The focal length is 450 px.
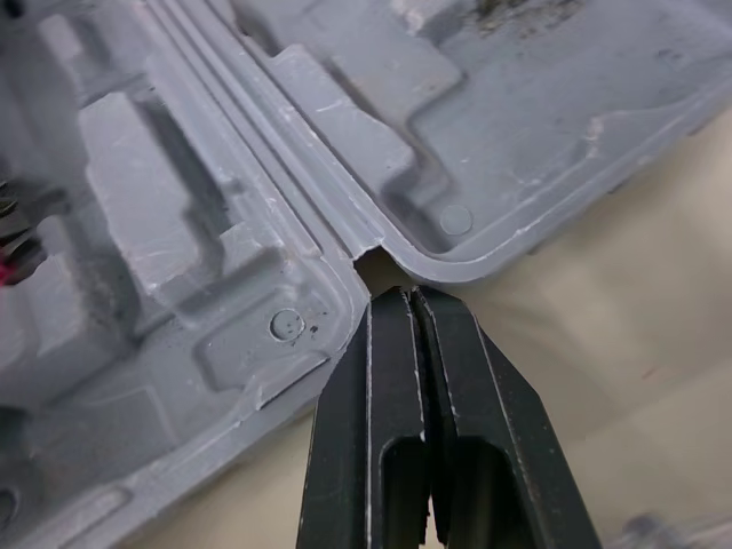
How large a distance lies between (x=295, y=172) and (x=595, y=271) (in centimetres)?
7.5

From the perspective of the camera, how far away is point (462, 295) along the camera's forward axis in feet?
0.340

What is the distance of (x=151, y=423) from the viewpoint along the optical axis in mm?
100

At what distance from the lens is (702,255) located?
0.344 feet

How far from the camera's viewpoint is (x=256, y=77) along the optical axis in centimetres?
11.8

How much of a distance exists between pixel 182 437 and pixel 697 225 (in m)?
0.129

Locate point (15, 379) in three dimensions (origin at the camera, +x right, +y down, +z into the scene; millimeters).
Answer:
(-78, 23, 97)

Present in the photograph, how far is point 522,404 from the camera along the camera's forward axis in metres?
0.061

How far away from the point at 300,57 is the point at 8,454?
11.9 centimetres

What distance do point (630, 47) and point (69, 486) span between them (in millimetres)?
167

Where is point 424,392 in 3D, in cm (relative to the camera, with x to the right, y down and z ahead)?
(0.8, 1.7, 6.4)

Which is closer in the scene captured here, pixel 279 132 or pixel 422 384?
pixel 422 384

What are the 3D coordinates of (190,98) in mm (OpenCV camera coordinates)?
(-48, -47, 119)

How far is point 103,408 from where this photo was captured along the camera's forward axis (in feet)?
0.343

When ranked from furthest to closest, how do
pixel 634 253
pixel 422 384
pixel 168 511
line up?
1. pixel 634 253
2. pixel 168 511
3. pixel 422 384

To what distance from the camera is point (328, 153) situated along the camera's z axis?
0.105 meters

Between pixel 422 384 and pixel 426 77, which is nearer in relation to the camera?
pixel 422 384

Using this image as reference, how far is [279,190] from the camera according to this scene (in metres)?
0.105

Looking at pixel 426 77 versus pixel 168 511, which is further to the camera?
pixel 426 77

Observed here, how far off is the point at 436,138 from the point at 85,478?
0.369 feet

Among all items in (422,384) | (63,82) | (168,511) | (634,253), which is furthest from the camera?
(63,82)

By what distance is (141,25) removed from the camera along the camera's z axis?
0.447ft

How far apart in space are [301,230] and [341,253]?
0.012 m
